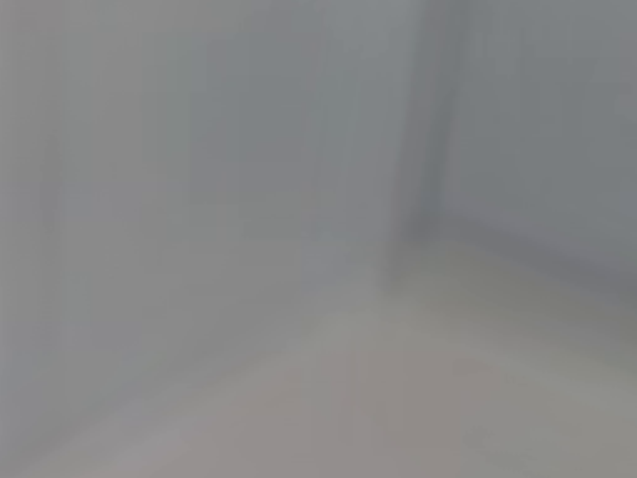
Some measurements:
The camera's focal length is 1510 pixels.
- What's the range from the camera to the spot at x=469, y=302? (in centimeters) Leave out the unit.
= 88.6
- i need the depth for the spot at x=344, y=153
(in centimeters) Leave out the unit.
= 84.1
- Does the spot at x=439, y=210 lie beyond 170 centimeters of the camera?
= No.
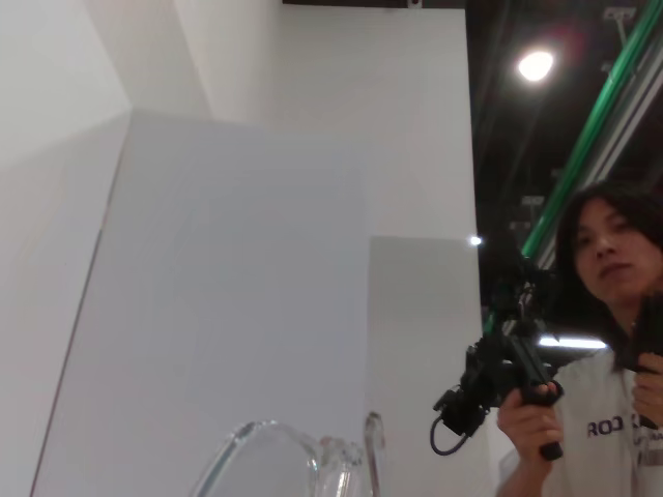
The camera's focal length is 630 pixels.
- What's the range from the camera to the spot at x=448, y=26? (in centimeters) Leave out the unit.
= 247.5
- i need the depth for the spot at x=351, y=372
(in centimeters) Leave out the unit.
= 85.4
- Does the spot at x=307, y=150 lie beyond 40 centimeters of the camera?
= Yes.
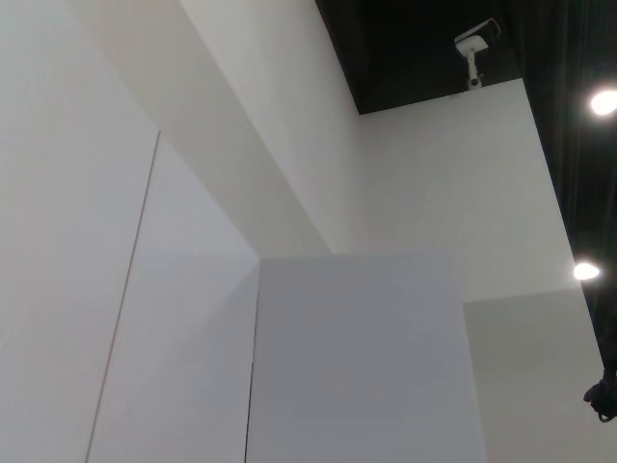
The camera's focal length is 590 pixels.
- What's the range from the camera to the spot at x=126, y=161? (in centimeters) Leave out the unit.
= 80.6
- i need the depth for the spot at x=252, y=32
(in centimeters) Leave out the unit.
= 155.7
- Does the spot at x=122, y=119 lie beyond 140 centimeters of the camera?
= No.
